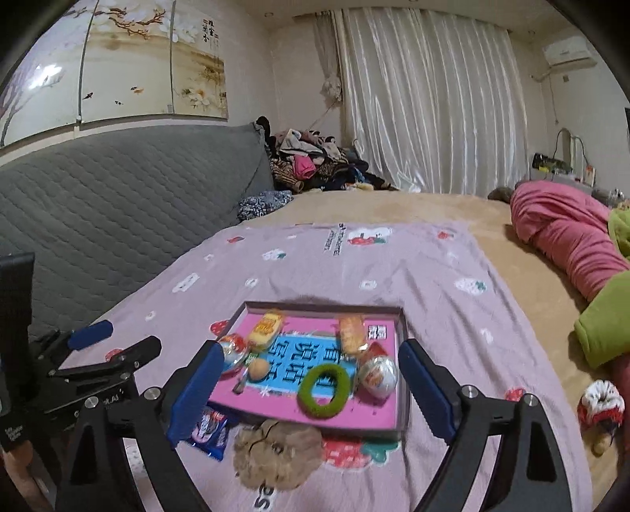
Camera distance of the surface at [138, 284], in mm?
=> About 672 millimetres.
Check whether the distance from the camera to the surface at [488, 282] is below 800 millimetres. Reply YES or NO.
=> YES.
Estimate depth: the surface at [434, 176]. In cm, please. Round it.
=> About 214 centimetres.
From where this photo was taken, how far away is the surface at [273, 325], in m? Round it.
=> About 0.41 metres.
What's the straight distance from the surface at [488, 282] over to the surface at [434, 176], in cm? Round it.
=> About 216 centimetres.
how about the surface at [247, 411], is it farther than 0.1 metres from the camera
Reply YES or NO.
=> YES.
